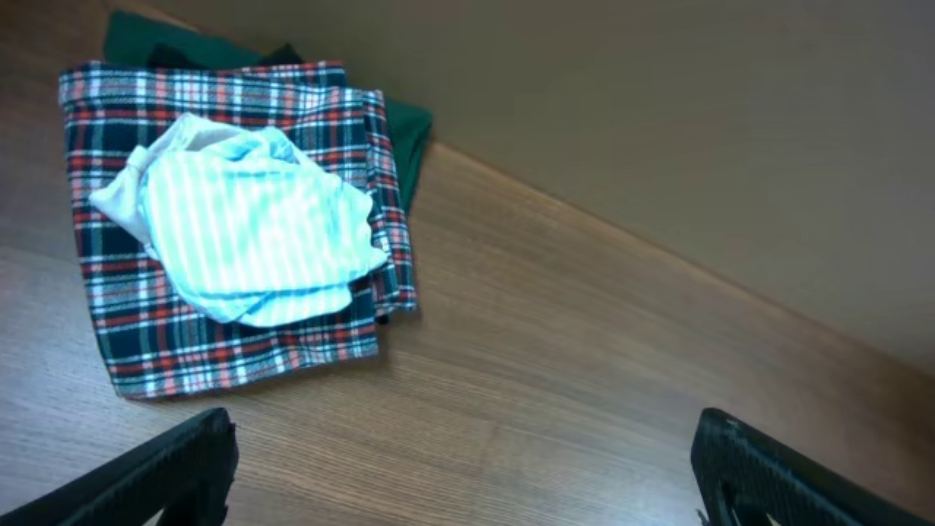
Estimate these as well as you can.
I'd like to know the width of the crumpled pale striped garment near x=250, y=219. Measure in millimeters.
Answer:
182 millimeters
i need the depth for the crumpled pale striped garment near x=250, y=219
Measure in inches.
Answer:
12.4 inches
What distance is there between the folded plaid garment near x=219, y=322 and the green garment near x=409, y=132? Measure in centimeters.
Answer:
27.1 centimeters
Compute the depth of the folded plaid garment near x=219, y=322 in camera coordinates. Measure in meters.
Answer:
0.318 meters
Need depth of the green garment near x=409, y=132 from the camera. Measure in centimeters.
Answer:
49.5 centimeters
